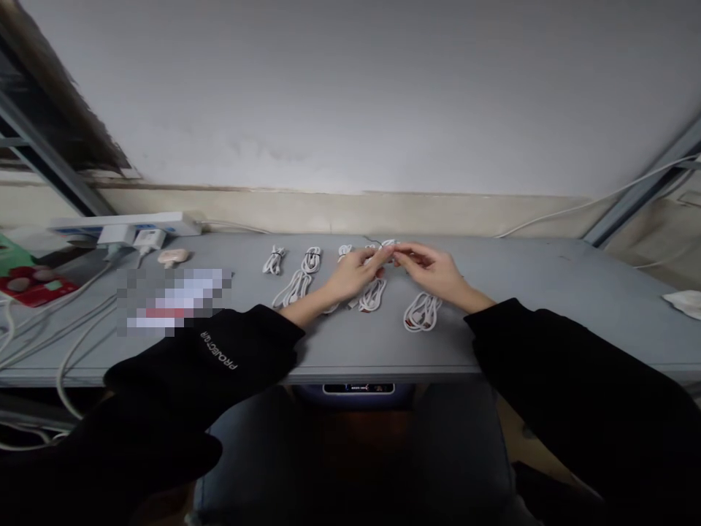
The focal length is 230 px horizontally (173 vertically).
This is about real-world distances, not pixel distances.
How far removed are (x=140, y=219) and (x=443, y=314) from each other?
0.607 m

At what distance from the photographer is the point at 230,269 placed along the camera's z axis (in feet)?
1.386

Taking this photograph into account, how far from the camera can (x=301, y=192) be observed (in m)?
0.492

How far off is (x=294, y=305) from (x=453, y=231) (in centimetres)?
46.0

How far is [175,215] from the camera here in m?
0.487

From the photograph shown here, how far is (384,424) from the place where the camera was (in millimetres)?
473

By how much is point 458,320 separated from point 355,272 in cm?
17.1

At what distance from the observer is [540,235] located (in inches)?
21.65

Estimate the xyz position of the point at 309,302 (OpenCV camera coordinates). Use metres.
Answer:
(-0.047, 0.060, 0.268)

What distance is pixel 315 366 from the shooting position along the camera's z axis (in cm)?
25.8

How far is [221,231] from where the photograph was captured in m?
0.574

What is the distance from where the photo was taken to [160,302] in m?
0.342

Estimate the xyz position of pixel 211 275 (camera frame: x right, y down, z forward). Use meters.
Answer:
(-0.228, 0.027, 0.394)

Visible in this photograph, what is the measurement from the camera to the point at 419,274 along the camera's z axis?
0.920ft

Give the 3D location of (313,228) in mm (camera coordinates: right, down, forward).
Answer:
(-88, -109, 561)

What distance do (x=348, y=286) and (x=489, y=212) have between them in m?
0.443
